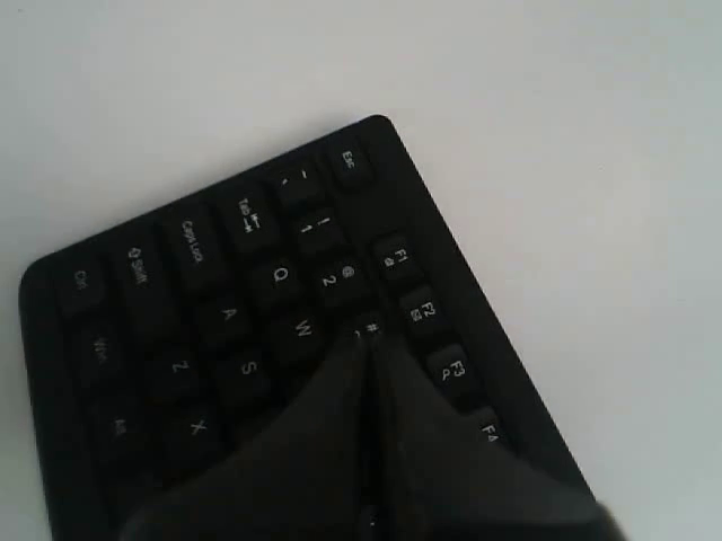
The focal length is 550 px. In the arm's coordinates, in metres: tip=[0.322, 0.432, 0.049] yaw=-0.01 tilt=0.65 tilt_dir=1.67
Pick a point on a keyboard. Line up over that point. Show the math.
Keyboard: pixel (178, 326)
Going straight down, the gripper lands at: (376, 407)
Error right in the image ≈ -0.061 m
Error up in the image ≈ 0.023 m
Image right, in the arm's axes = (cos(yaw), sin(yaw)) = (cos(-0.01), sin(-0.01)) = (1.000, -0.010)
Image up, in the arm's axes = (-sin(yaw), cos(yaw)) = (0.010, 1.000)
Move = error right × image right + error up × image up = -0.061 × (1.000, -0.010) + 0.023 × (0.010, 1.000) = (-0.061, 0.024) m
Target = tip + move = (0.322, 0.432) + (-0.061, 0.024) = (0.261, 0.456) m
Distance to move = √((-0.061)² + 0.024²) = 0.066 m
Already lined up (within 0.02 m)? 0.066 ≥ 0.02, so no
